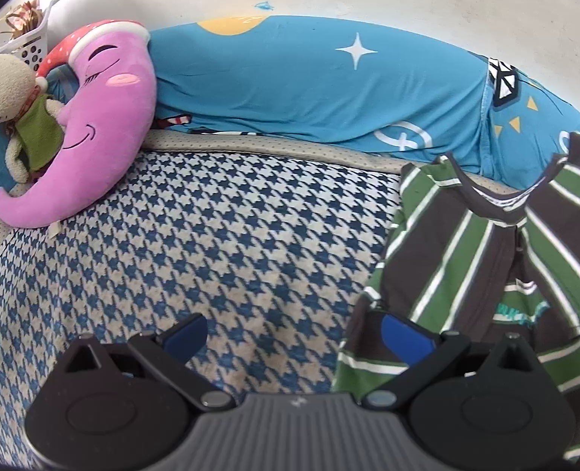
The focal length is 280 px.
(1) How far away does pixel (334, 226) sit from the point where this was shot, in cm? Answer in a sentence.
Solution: Along the camera's viewing axis, pixel (334, 226) is 26.8 centimetres out.
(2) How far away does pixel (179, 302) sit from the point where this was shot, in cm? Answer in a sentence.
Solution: Along the camera's viewing axis, pixel (179, 302) is 21.7 centimetres out.
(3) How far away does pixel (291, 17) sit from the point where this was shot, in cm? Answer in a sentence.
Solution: Along the camera's viewing axis, pixel (291, 17) is 29.7 centimetres out.
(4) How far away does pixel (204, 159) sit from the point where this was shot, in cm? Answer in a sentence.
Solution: Along the camera's viewing axis, pixel (204, 159) is 34.0 centimetres out.
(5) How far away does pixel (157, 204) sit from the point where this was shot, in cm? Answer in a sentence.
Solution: Along the camera's viewing axis, pixel (157, 204) is 28.7 centimetres out.
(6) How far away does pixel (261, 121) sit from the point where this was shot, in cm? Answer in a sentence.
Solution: Along the camera's viewing axis, pixel (261, 121) is 36.7 centimetres out.
